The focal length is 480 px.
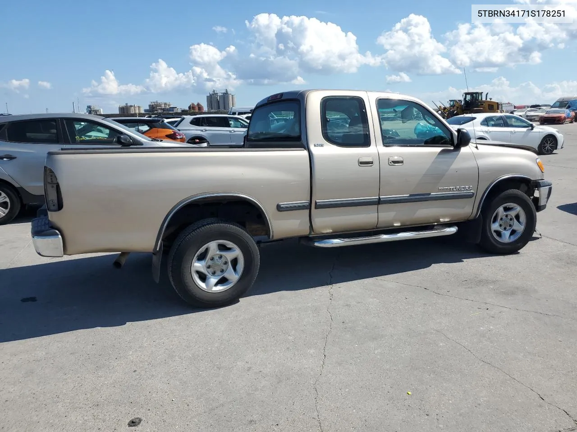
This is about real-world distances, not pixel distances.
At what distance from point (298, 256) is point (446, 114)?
3150cm

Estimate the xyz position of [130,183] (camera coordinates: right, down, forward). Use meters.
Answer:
(-1.32, -0.27, 4.02)

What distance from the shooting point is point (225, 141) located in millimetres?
17203

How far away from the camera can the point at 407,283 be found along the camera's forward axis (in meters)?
5.02

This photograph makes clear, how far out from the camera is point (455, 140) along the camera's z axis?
5422 millimetres

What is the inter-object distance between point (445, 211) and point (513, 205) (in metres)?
1.03

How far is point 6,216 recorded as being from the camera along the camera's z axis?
812 cm

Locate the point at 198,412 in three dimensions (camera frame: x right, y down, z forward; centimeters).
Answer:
(-55, 121, 293)

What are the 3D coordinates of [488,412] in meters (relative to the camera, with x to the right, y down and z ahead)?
(1.21, 1.19, 2.89)

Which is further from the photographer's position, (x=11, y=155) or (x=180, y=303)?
(x=11, y=155)

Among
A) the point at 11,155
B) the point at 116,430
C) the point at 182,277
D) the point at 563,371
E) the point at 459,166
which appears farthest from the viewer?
the point at 11,155

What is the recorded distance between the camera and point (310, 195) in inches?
184

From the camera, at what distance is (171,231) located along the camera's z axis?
4504 mm

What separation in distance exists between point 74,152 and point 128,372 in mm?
1815

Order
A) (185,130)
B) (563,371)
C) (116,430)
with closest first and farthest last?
(116,430) → (563,371) → (185,130)

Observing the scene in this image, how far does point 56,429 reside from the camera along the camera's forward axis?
9.14 feet

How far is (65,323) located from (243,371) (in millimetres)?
1859

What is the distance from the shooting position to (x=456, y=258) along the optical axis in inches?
230

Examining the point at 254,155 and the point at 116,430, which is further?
the point at 254,155

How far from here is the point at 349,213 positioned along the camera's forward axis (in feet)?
16.1

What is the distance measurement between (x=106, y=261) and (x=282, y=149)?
9.43 feet

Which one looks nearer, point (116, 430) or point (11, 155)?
point (116, 430)

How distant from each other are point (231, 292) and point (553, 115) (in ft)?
114
